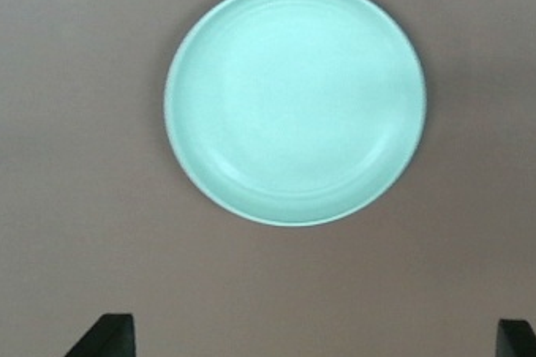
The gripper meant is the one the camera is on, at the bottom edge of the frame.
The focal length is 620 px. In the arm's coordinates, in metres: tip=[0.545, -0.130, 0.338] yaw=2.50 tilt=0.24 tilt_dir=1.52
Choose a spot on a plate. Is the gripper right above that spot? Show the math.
Plate: pixel (296, 84)
Going straight down, the gripper lands at: (285, 78)
Offset right in the image ~ 0.009 m
Offset up in the image ~ -0.005 m
Image right, in the arm's axes = (cos(yaw), sin(yaw)) = (cos(2.50), sin(2.50)) = (-0.801, 0.598)
Image up, in the arm's axes = (-sin(yaw), cos(yaw)) = (-0.598, -0.801)
Move = offset right * image right + offset up * image up = 0.009 * (-0.801, 0.598) + (-0.005) * (-0.598, -0.801) = (-0.004, 0.009) m
Goal = tip + move = (0.545, -0.130) + (-0.004, 0.009) = (0.541, -0.121) m
Length of the move = sqrt((-0.004)**2 + 0.009**2) = 0.010 m
Lined up (within 0.02 m)? 0.010 < 0.02, so yes
